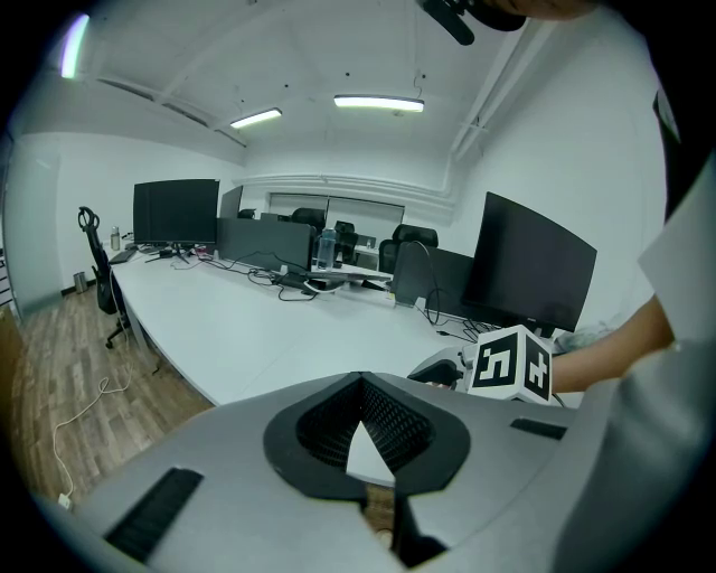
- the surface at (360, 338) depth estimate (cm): 42
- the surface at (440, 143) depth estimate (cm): 246
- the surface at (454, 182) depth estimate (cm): 268
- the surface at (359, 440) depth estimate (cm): 18
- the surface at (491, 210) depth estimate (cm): 42
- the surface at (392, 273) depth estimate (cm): 135
